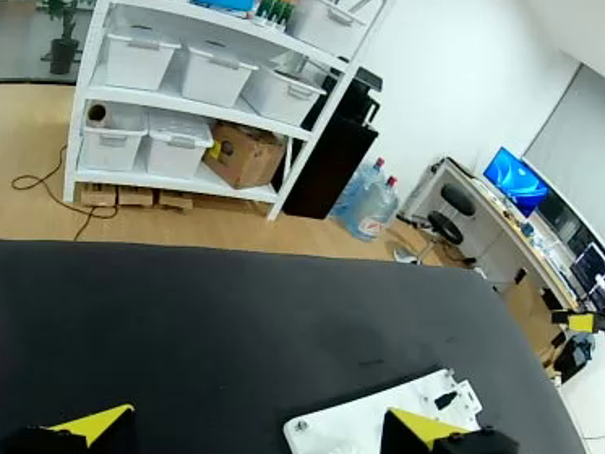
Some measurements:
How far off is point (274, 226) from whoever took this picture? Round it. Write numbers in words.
one hundred eighty-eight centimetres
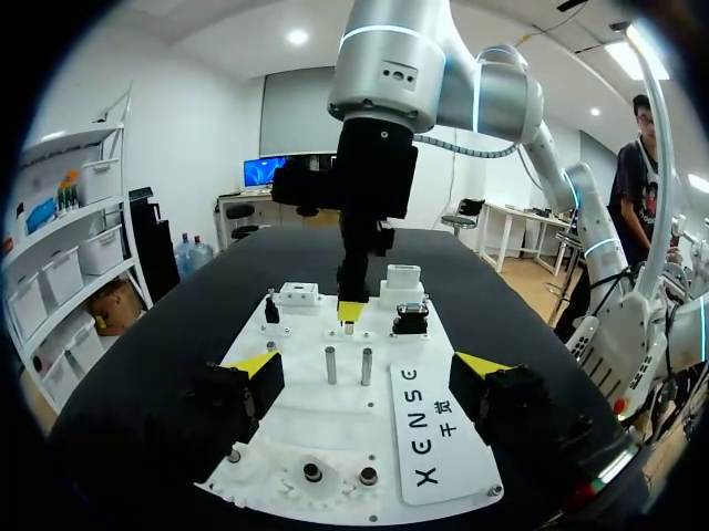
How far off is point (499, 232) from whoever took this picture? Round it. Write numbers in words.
two hundred seventy-three centimetres
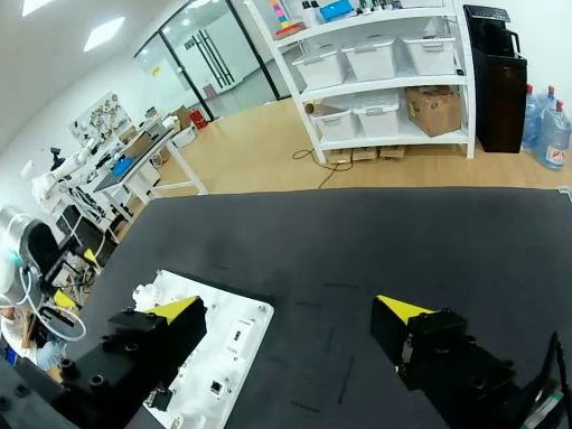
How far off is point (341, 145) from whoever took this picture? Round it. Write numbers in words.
one hundred fifty-five centimetres
